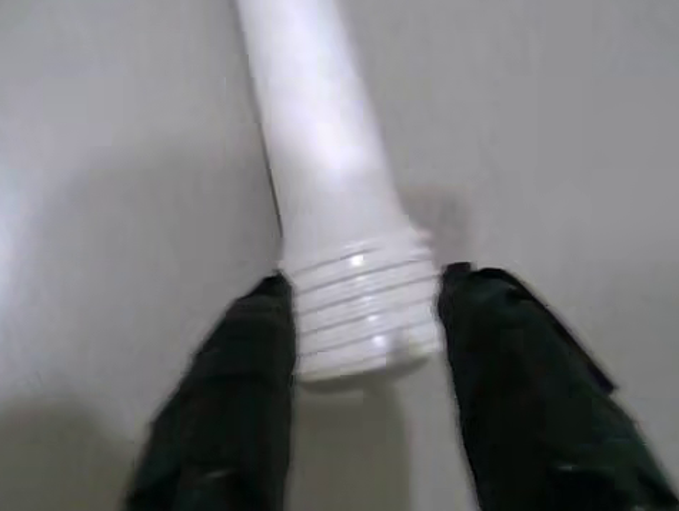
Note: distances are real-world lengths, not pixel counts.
The distance separating the point at (316,27) and the point at (100,319) is roughly 78 millimeters.
The point at (316,27) has a depth from the camera of 126 millimeters.
Looking at the point at (100,319) and the point at (506,292), what sits nearer the lens is the point at (506,292).
